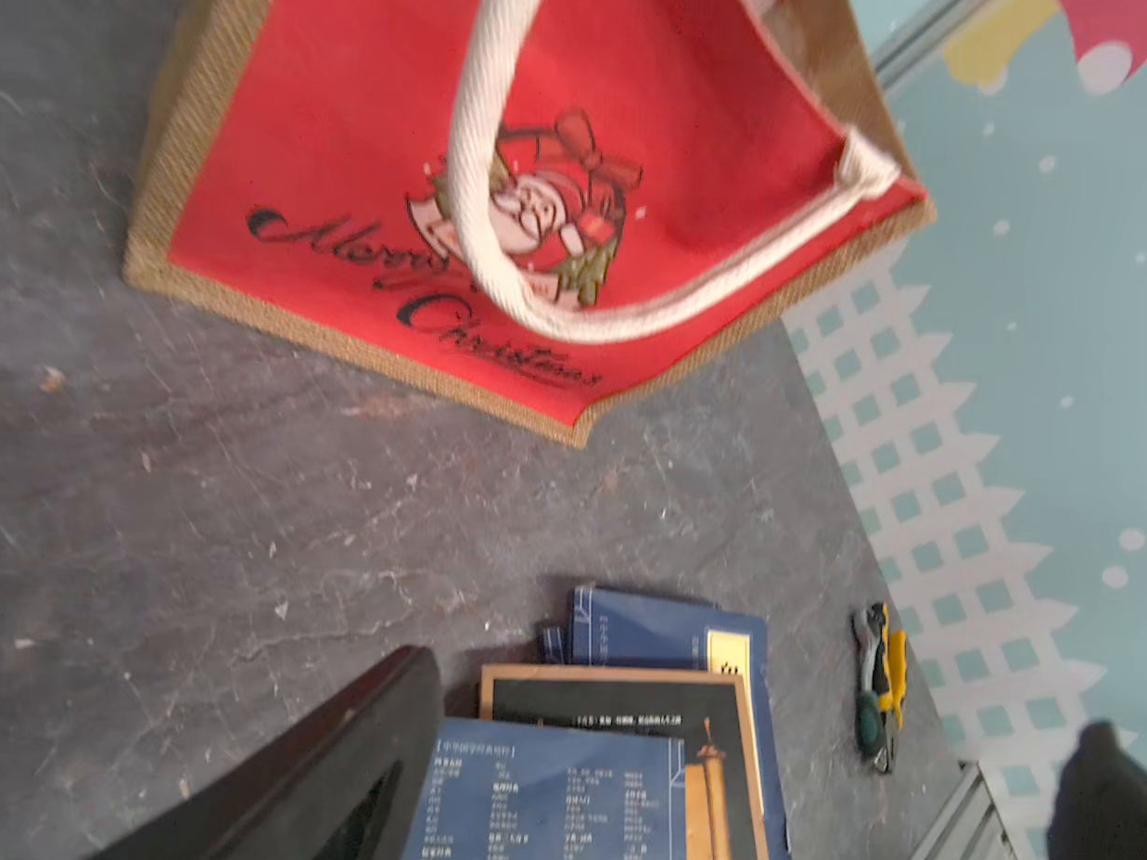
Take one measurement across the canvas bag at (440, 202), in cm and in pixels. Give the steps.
Physical size ~ 31.4 cm
Edge pixels: (134, 202), (927, 202)
Apparent size = 927 - 134 = 793 px
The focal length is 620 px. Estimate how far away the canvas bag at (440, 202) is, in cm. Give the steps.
Distance from the camera = focal length * physical size / apparent size = 620 * 31.4 / 793 = 24.5 cm
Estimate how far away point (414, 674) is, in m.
0.089
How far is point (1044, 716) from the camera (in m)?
0.641
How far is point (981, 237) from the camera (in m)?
0.646
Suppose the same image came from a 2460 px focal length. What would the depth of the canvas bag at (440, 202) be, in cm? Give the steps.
Distance from the camera = focal length * physical size / apparent size = 2460 * 31.4 / 793 = 97.4 cm
